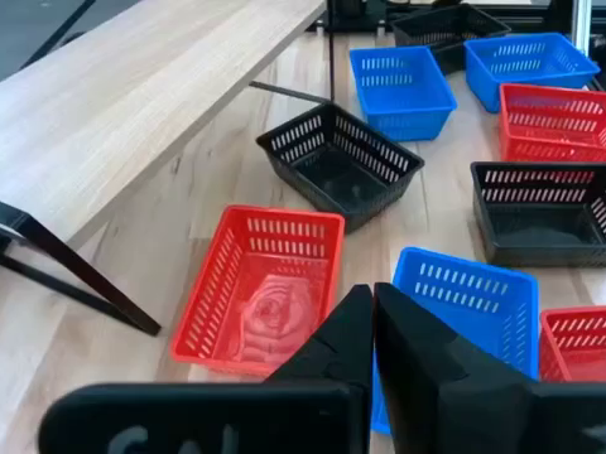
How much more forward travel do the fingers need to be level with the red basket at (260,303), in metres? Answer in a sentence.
The fingertips would draw even with the red basket at (260,303) after a forward move of 0.248 m.
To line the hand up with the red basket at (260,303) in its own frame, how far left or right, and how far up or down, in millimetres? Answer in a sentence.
To center the red basket at (260,303) on the tool axis, the gripper moves 81 mm to the left and 143 mm down.
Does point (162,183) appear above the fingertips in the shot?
Yes.
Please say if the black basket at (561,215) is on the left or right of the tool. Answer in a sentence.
Aligning the TCP with the black basket at (561,215) requires a shift to the right.
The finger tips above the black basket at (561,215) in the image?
No.
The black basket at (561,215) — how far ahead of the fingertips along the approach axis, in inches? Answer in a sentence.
Along where the gripper points, the separation between its tips and the black basket at (561,215) is 13.8 in.
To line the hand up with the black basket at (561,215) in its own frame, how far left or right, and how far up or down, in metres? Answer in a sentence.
The alignment correction needed for the black basket at (561,215) in the tool frame is 0.250 m to the right and 0.087 m down.
